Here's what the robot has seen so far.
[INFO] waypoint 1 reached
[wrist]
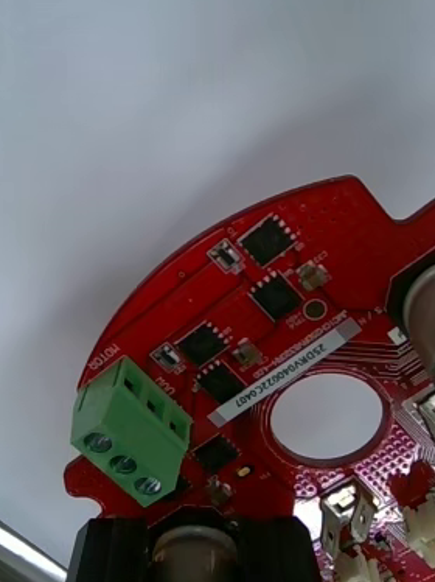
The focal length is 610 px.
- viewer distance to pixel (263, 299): 10 cm
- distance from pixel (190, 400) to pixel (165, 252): 3 cm
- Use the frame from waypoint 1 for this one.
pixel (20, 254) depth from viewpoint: 12 cm
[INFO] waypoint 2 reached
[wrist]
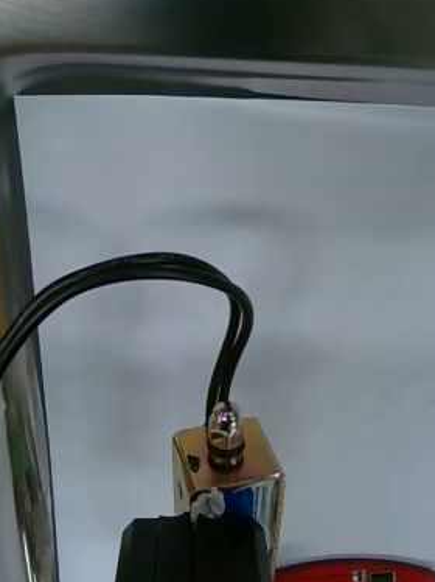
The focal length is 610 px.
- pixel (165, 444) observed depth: 14 cm
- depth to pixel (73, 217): 11 cm
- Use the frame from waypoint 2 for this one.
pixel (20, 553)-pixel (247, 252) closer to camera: pixel (247, 252)
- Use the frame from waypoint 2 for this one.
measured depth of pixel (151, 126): 10 cm
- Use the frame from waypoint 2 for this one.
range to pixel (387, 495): 15 cm
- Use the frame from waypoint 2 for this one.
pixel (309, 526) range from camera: 16 cm
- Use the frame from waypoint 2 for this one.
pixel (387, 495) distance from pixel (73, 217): 10 cm
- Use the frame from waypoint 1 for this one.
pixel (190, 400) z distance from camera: 11 cm
